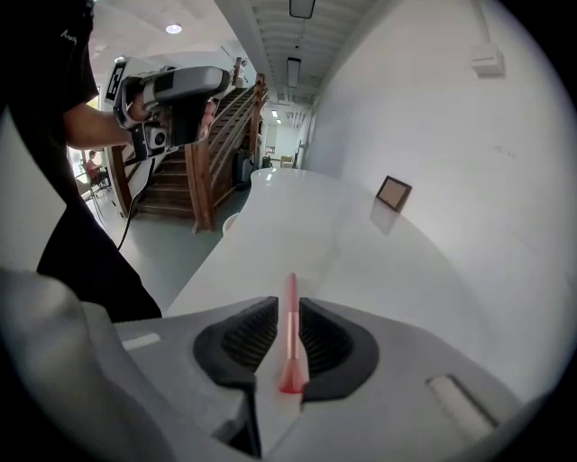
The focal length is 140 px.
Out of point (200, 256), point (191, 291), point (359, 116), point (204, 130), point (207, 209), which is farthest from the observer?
point (207, 209)

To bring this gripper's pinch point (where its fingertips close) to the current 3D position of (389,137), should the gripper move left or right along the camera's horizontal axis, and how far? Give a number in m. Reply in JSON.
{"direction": "right", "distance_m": 0.530}

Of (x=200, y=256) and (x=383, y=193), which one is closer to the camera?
(x=383, y=193)

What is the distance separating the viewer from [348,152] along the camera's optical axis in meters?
1.01

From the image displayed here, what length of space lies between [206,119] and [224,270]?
21.3 centimetres

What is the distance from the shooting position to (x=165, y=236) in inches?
49.80

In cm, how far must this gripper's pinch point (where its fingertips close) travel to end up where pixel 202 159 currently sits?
141.2

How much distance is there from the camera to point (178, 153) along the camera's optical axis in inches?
67.26

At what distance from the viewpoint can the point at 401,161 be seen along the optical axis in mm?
460

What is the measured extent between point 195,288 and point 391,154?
84.7 cm

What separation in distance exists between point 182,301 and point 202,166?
135.4 cm

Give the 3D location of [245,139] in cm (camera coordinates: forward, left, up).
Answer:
(280.8, 99.3, 212.7)

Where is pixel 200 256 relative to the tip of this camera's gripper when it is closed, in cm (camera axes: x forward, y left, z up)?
(107.3, 83.9, -21.4)

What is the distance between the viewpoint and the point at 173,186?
1.66 m

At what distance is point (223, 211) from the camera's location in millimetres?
1883

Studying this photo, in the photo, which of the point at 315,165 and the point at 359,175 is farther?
the point at 315,165

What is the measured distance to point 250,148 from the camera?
2909 millimetres

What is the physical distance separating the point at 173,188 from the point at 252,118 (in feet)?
7.49

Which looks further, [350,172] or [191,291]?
[350,172]

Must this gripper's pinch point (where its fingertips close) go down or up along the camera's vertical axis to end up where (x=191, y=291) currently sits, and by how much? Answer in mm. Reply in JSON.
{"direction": "down", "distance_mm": 21}

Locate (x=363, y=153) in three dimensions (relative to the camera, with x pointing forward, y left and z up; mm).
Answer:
(773, -509, 504)

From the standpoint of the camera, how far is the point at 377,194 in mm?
596

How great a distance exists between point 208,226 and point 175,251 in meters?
0.46

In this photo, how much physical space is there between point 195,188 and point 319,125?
2424mm

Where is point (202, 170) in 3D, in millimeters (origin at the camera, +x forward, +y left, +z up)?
(1101, 802, 557)

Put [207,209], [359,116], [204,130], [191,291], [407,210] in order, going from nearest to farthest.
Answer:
[191,291] → [204,130] → [407,210] → [359,116] → [207,209]

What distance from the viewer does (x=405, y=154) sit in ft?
1.43
